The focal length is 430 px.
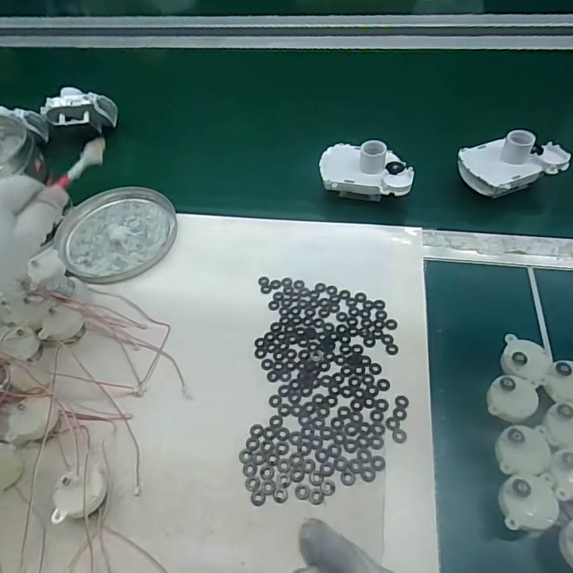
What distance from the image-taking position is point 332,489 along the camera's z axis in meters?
0.31

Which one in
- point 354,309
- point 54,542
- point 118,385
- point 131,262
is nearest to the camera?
point 54,542

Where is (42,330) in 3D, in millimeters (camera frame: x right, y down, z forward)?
(-216, 39, 385)

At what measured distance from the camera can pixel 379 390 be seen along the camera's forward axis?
1.162 ft

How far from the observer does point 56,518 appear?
0.954ft

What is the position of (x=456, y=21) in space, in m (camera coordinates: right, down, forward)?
(0.291, -0.454, 0.745)

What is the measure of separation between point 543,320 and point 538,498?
160 millimetres

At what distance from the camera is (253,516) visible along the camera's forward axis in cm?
30.4

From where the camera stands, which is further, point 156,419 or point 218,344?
point 218,344

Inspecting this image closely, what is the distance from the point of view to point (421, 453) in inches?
12.71

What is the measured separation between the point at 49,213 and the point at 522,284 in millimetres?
412

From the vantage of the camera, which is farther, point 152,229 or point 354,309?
point 152,229

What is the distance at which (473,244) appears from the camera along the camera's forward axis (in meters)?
0.44

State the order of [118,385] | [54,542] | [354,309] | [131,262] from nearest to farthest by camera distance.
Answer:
[54,542] → [118,385] → [354,309] → [131,262]

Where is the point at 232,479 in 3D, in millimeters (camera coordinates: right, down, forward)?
(-40, 143, 322)

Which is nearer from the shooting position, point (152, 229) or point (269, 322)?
point (269, 322)

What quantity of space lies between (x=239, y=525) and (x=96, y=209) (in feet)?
1.24

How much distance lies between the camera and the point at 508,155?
18.13 inches

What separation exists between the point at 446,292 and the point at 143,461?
0.30m

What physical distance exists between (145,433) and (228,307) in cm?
13.2

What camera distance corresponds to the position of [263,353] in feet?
1.25

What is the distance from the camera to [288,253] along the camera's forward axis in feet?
1.46

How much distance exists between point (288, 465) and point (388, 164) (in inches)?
12.72
